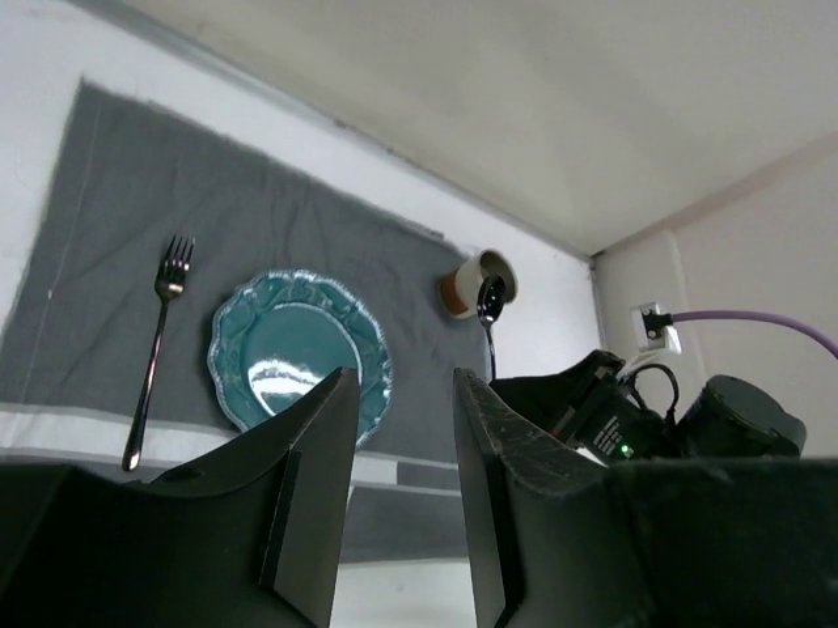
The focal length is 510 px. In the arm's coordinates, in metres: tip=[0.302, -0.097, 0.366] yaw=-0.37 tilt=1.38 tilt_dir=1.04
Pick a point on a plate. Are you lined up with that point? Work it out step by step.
Plate: at (292, 326)
Spot straight below the gripper: (128, 489)
Error right in the image ≈ 0.120 m
Error up in the image ≈ 0.172 m
Image right, in the arm's axes = (cos(yaw), sin(yaw)) = (cos(-0.37), sin(-0.37)) = (0.932, -0.362)
Image up, in the arm's axes = (-sin(yaw), cos(yaw)) = (0.362, 0.932)
Move = error right · image right + error up · image up = 0.120 · (0.932, -0.362) + 0.172 · (0.362, 0.932) = (0.174, 0.117) m
Target = tip + move = (0.302, -0.097) + (0.174, 0.117) = (0.476, 0.020) m
Length of the move = √(0.174² + 0.117²) = 0.210 m
Lined up (within 0.02 m)? 0.210 ≥ 0.02, so no
